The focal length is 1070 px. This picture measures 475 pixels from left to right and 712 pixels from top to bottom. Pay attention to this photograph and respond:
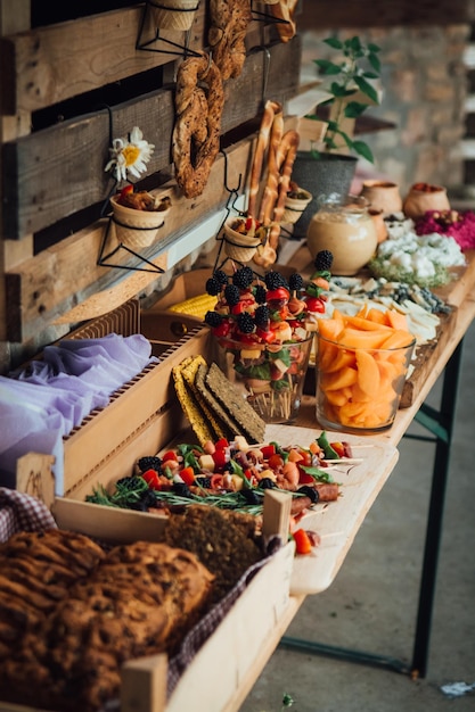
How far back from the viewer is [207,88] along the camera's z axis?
9.22ft

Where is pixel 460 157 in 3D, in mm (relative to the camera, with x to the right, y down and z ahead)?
(1821, -1621, 8766)

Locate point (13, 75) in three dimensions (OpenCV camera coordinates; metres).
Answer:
(-0.40, -0.50, 1.91)

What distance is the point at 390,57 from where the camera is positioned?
8.31 m

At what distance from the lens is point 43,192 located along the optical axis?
2072 millimetres

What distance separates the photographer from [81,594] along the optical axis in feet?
5.29

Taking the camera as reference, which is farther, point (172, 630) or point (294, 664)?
point (294, 664)

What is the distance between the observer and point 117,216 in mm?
2344

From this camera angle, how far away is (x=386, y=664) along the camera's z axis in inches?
161

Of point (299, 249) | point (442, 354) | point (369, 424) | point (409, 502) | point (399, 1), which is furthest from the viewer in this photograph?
point (399, 1)

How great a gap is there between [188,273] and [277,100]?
0.69 meters

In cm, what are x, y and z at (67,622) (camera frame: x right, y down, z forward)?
(-24, 38, 155)

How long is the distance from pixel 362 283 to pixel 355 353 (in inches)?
44.2

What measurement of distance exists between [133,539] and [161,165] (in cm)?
107

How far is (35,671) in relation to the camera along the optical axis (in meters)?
1.52

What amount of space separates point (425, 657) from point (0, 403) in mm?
2490

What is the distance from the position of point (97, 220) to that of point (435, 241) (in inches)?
67.7

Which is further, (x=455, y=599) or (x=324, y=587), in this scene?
(x=455, y=599)

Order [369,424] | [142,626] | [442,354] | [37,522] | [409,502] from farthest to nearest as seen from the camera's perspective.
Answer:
[409,502]
[442,354]
[369,424]
[37,522]
[142,626]

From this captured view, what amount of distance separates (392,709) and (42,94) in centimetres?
272

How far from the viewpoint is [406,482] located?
541 cm

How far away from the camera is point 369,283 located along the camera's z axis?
355cm

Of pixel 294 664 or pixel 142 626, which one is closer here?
pixel 142 626
